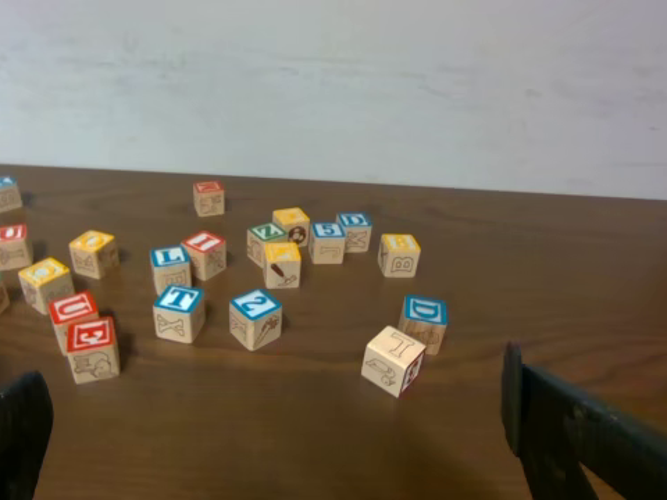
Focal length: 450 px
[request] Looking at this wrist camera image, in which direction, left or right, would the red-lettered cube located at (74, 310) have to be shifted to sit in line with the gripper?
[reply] Right
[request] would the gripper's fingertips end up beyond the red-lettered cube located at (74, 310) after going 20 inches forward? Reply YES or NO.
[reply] YES
